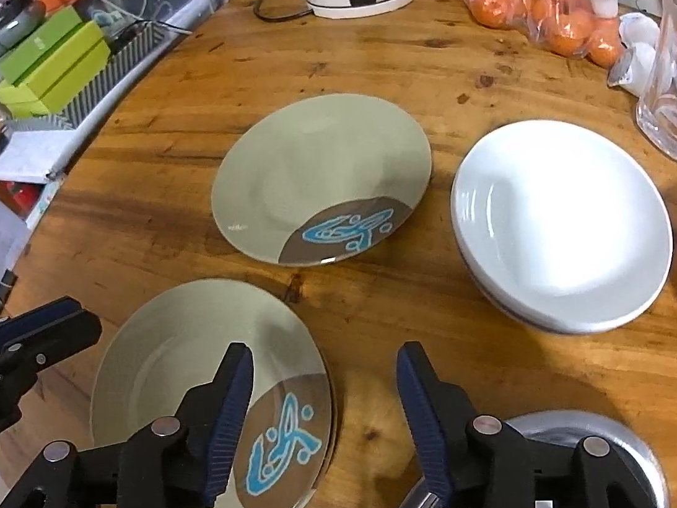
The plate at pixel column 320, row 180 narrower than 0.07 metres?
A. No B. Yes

A

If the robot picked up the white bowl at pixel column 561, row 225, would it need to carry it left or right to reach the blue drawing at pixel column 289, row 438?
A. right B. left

B

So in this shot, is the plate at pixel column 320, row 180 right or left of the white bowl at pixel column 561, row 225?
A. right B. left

B

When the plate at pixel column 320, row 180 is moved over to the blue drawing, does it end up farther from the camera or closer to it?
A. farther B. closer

B

